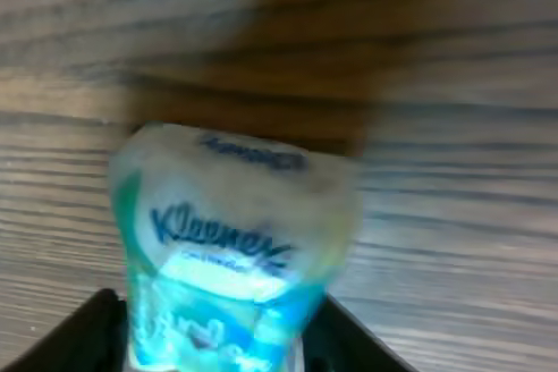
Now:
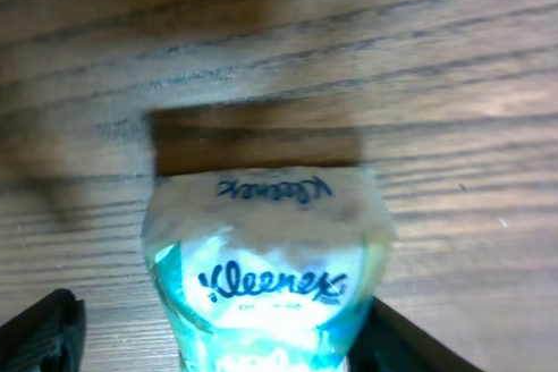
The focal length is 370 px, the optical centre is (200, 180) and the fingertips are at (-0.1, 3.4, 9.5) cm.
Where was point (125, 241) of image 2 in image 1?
[96, 193]
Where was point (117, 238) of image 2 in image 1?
[89, 189]
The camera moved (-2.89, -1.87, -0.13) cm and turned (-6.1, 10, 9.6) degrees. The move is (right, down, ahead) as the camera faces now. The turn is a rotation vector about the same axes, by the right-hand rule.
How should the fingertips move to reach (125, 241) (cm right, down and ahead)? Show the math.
In image 1: (96, 193)
Lens distortion: small
Without the rotation = (96, 193) rotated by (6.1, -10, -9.6) degrees = (23, 177)
Disparity in x = 23 - 125 = -102 px
Pixels from centre = 23 - 200 = -177 px
Depth = (focal length · move right - pixels from centre · move ahead) / disparity = (370 · (-2.89) - (-177) · (-0.13)) / (-102) = (-1069.3 - 23.01) / (-102) = -1092.31 / (-102) = 10.7 cm
Right of the camera = (x - centre x) · depth / focal length = (125 - 200) · 10.7 / 370 = -2.2 cm
Down from the camera = (y - centre y) · depth / focal length = (241 - 180) · 10.7 / 370 = 1.8 cm
Offset = (right, down, depth) - fingertips = (-2.2, 1.8, 10.7) - (-0.1, 3.4, 9.5) = (-2.1, -1.6, 1.2) cm
Is that point where the fingertips would close? no
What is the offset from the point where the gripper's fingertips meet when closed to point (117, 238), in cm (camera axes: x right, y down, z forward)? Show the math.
In image 1: (89, 189)
Lens distortion: small
Without the rotation = (89, 189) rotated by (6.1, -10, -9.6) degrees = (14, 174)
Disparity in x = 14 - 117 = -103 px
Pixels from centre = 14 - 200 = -186 px
Depth = (focal length · move right - pixels from centre · move ahead) / disparity = (370 · (-2.89) - (-186) · (-0.13)) / (-103) = (-1069.3 - 24.18) / (-103) = -1093.48 / (-103) = 10.6 cm
Right of the camera = (x - centre x) · depth / focal length = (117 - 200) · 10.6 / 370 = -2.4 cm
Down from the camera = (y - centre y) · depth / focal length = (238 - 180) · 10.6 / 370 = 1.7 cm
Offset = (right, down, depth) - fingertips = (-2.4, 1.7, 10.6) - (-0.1, 3.4, 9.5) = (-2.3, -1.7, 1.1) cm
Is that point where the fingertips would close? no
